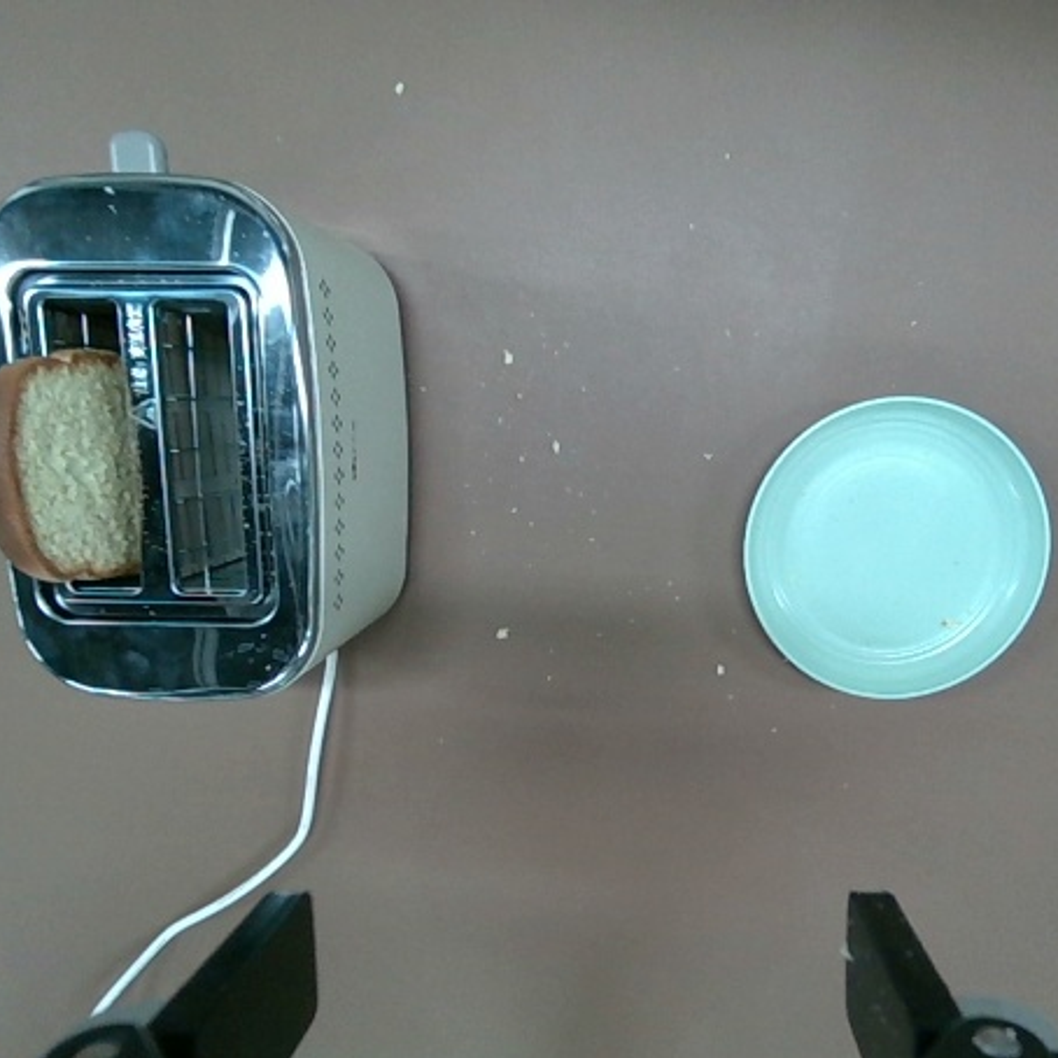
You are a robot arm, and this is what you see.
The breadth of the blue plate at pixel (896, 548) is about 199 millimeters.
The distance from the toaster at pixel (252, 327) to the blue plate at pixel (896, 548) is 402 millimeters.
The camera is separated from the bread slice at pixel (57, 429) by 395 millimeters.
